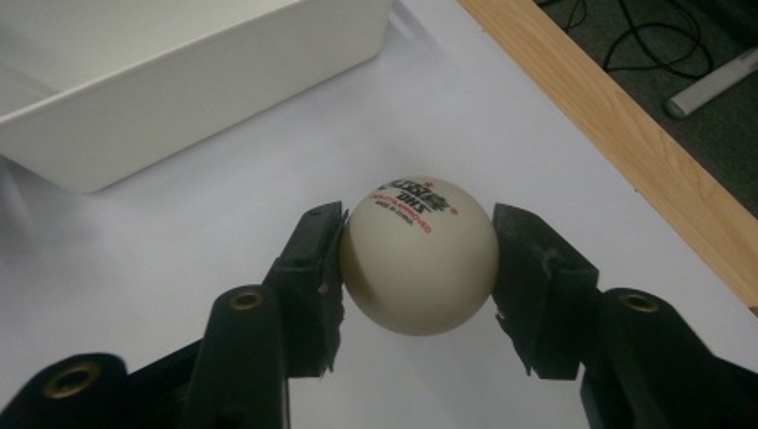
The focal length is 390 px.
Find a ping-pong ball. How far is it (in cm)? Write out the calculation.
Location: (419, 238)
Opposite edges: (340, 256), (497, 256)
Span in pixels = 497 - 340 = 157 px
Physical span ≈ 3.7 cm
Distance = focal length × physical span / span in pixels = 390 × 3.7 / 157 = 9.2 cm
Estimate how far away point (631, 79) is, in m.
1.220
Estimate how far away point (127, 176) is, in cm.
27.0
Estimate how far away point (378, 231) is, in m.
0.088
